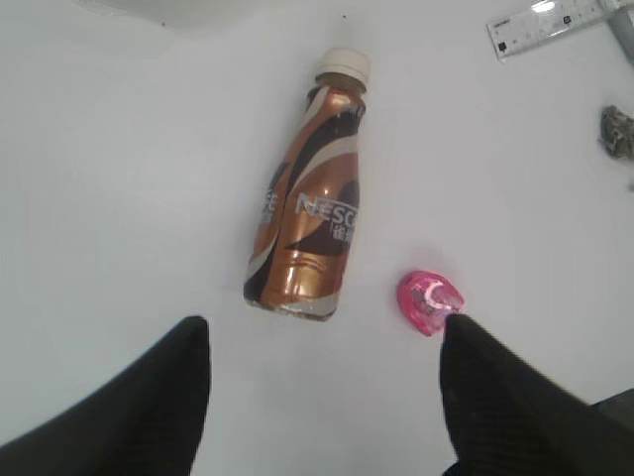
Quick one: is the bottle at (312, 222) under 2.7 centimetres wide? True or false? False
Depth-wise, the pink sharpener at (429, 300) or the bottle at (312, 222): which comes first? bottle
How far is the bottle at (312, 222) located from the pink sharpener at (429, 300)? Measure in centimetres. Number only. 10.7
